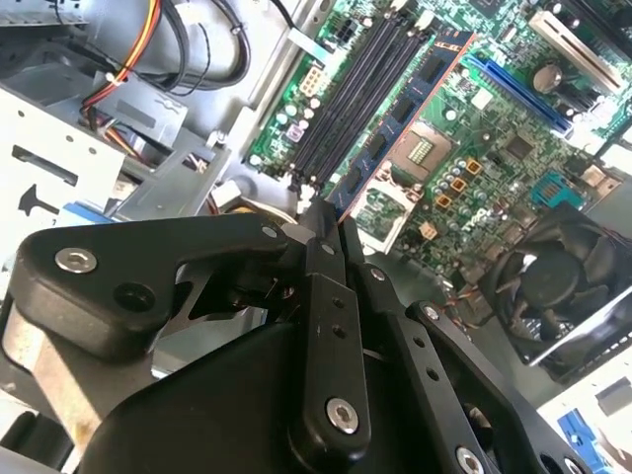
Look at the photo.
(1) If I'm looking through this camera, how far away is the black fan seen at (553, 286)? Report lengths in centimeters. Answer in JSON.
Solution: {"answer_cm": 26.3}
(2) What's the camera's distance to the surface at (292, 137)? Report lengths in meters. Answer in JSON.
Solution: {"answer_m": 0.309}
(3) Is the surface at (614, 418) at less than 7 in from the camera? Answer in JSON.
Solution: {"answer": false}
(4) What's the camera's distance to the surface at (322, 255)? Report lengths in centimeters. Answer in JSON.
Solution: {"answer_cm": 11.5}
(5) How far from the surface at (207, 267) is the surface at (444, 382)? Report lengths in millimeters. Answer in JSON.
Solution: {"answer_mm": 58}
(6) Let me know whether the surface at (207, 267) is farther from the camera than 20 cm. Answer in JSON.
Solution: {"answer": false}
